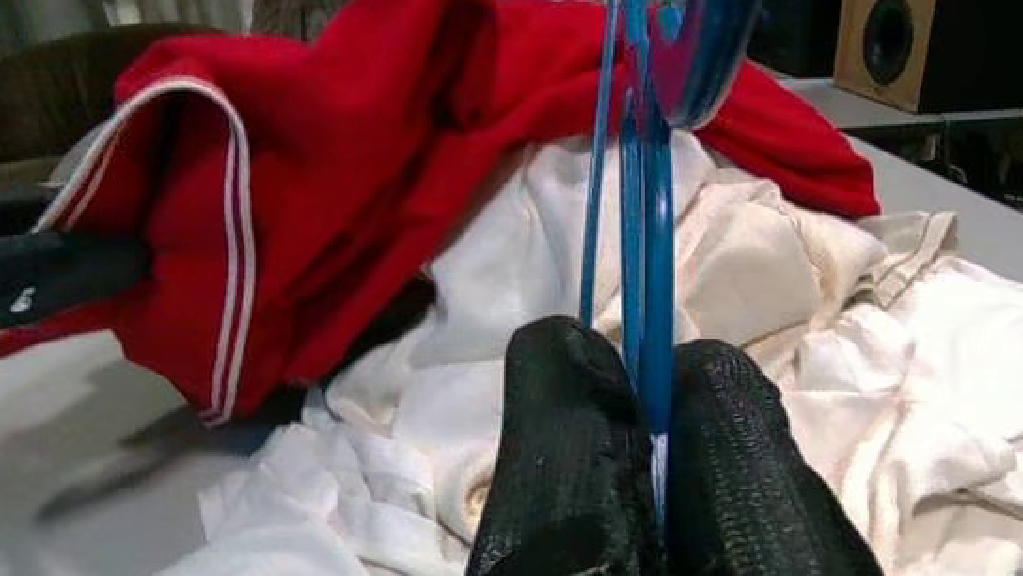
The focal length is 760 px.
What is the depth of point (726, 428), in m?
0.073
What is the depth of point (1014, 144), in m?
1.111
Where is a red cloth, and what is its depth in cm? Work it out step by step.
Location: (290, 177)
Edge pixels: (162, 42), (394, 294)
Apparent span = √((394 − 162)² + (294 − 42)²) = 343 px
True span ≈ 11.6 cm
Distance from the camera = focal length × true span / apparent span = 760 × 11.6 / 343 = 25.7 cm
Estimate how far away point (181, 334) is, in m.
0.269
